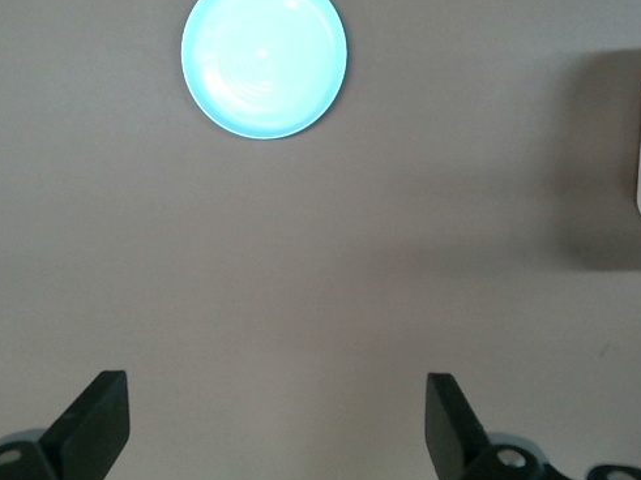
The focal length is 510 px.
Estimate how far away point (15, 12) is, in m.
0.583
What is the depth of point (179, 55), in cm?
58.4
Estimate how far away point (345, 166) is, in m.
0.598
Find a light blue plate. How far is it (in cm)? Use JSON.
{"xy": [265, 45], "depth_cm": 57.4}
